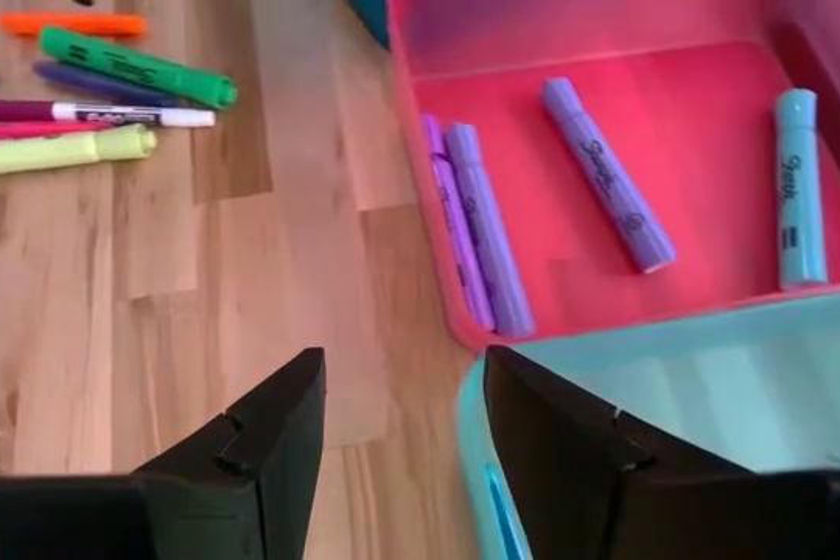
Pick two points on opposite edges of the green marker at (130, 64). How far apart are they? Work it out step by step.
Actual span: about 12.3 cm
Endpoints: (39, 37), (237, 97)
Apparent span = sqrt((237 - 39)^2 + (97 - 37)^2) = 207 px
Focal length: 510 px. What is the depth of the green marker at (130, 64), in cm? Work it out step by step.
Depth = focal length * actual span / apparent span = 510 * 12.3 / 207 = 30.3 cm
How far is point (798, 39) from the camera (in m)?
0.296
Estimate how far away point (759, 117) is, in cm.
29.3
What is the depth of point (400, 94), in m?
0.278
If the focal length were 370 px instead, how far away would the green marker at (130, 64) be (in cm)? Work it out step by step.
Depth = focal length * actual span / apparent span = 370 * 12.3 / 207 = 22.0 cm
